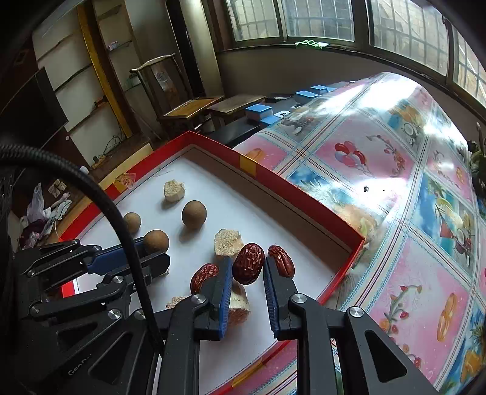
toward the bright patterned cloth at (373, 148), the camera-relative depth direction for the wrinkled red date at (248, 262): farther
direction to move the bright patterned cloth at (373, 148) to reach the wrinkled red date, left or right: left
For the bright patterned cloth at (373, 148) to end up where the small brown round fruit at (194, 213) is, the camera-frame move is 23 cm to the left, 9 cm down and 4 cm back.
